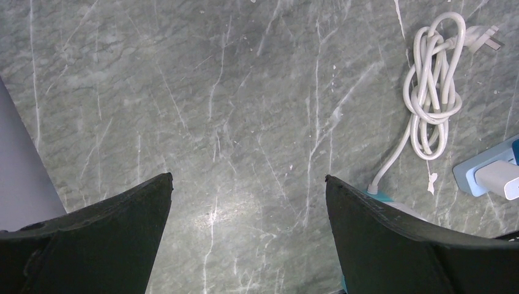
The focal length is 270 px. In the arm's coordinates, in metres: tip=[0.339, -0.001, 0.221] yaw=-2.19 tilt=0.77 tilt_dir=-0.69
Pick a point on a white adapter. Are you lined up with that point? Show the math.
White adapter: at (498, 174)
Spot straight below the gripper: (243, 142)
Gap right in the image: about 0.318 m
Gap up in the image: about -0.033 m
Image right, in the arm's axes = (cos(yaw), sin(yaw)) = (cos(-2.19), sin(-2.19)) = (-0.580, -0.814)
Image up, in the arm's axes = (-sin(yaw), cos(yaw)) = (0.814, -0.580)
Move = gap right * image right + gap up * image up = 0.318 * (-0.580, -0.814) + (-0.033) * (0.814, -0.580) = (-0.211, -0.240) m
New position = tip + move = (0.339, -0.001) + (-0.211, -0.240) = (0.128, -0.241) m
Length of the move = sqrt((-0.211)^2 + (-0.240)^2) = 0.320 m
Lined up (within 0.02 m)? 0.320 >= 0.02, so no
